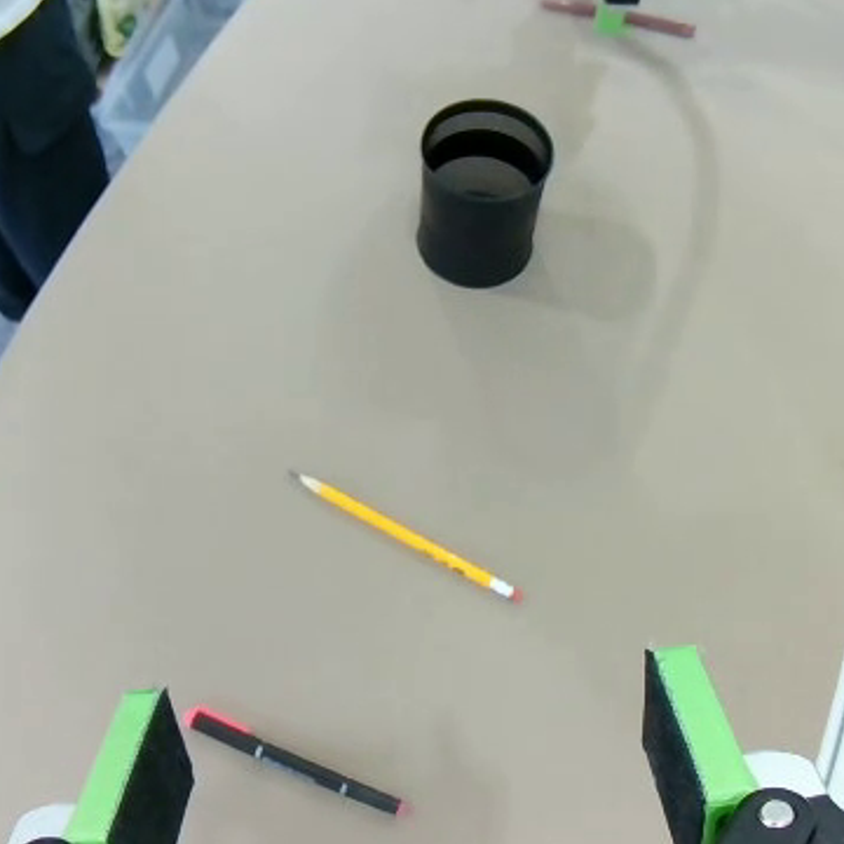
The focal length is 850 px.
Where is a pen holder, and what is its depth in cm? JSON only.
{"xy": [486, 153], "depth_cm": 54.6}
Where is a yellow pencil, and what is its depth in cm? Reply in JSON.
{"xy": [320, 488], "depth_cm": 52.1}
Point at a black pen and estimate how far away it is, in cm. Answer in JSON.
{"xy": [216, 727], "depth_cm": 46.4}
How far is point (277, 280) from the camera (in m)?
0.578
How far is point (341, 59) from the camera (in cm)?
65.4
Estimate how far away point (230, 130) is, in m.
0.628
